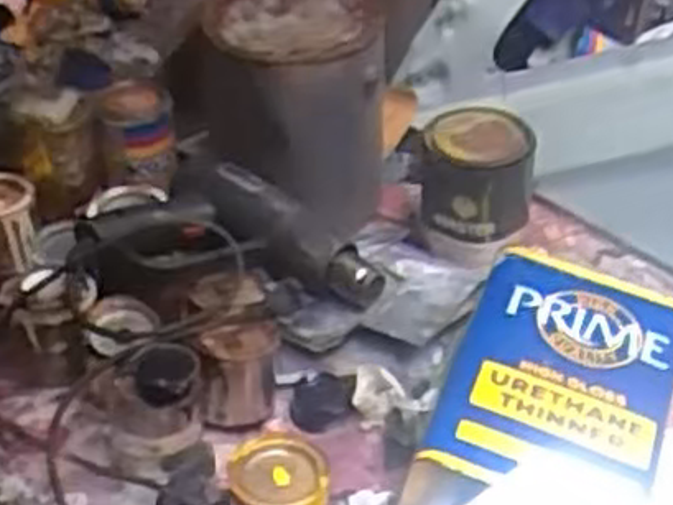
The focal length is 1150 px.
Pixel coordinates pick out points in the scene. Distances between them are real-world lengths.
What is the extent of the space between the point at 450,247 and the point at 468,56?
80.0 centimetres

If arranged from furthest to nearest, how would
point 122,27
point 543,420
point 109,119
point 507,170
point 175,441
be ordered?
point 122,27, point 109,119, point 507,170, point 175,441, point 543,420

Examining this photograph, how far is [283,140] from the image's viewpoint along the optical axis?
3.743ft

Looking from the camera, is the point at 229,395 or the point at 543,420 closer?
the point at 543,420

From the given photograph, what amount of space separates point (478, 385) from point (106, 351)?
0.33 meters

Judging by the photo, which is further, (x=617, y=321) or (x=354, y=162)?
(x=354, y=162)

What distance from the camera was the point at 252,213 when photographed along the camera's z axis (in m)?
1.06

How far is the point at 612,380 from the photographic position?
0.84m

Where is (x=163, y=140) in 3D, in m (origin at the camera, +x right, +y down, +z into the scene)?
(-0.169, -0.109, 1.159)

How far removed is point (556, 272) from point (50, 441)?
1.443 ft

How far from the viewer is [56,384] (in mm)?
1046

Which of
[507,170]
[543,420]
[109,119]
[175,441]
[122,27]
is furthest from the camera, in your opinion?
[122,27]

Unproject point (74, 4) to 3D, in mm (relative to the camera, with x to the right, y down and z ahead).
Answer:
(-330, -314, 1512)

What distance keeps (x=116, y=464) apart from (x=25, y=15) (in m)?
0.81

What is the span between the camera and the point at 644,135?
5.338 feet

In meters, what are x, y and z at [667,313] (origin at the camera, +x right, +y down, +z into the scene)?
(0.261, 0.048, 0.895)

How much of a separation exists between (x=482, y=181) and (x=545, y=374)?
262 mm

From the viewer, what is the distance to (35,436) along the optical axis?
38.15 inches

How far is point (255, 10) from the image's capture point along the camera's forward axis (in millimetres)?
1114

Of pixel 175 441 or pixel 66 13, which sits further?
pixel 66 13

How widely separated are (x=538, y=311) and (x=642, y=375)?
0.09 metres

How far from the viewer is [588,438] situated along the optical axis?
0.80 m

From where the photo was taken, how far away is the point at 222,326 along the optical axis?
964 millimetres
